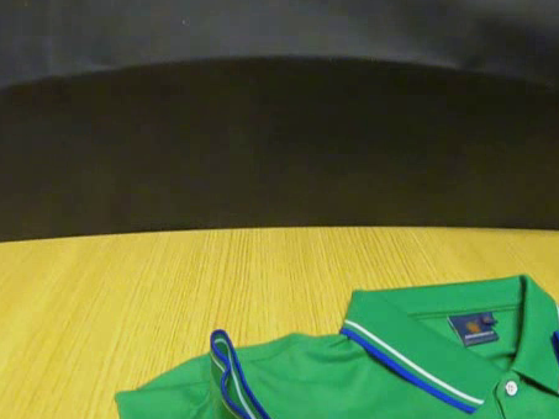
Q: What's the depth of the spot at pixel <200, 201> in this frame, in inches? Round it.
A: approximately 14 inches
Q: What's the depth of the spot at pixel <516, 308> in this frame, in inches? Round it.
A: approximately 11 inches
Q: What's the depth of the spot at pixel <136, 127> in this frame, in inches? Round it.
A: approximately 13 inches
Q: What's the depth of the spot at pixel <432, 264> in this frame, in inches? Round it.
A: approximately 13 inches
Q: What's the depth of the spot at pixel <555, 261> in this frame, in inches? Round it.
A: approximately 13 inches
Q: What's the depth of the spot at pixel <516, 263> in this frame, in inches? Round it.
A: approximately 13 inches
